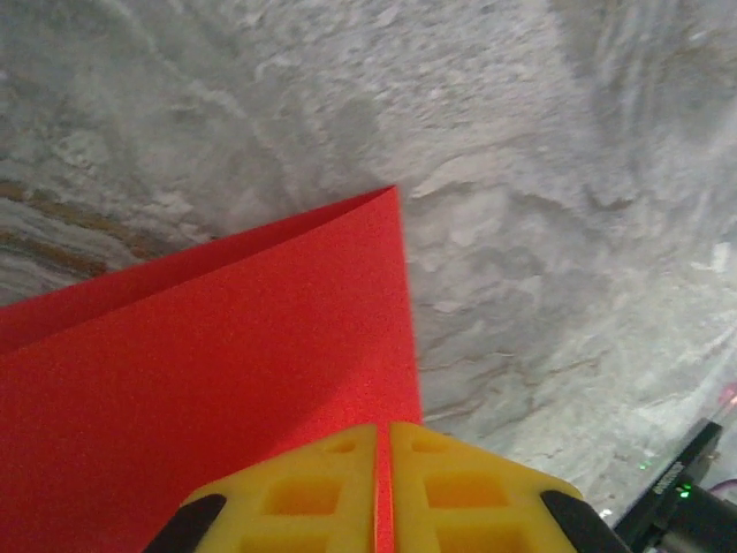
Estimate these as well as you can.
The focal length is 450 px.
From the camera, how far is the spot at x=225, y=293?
8.7 centimetres.
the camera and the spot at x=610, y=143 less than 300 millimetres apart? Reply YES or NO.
YES.
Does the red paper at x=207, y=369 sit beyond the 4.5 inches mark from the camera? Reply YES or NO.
NO.
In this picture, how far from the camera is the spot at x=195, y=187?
8.1 centimetres.
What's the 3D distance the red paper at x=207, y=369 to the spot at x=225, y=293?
1.5 centimetres.
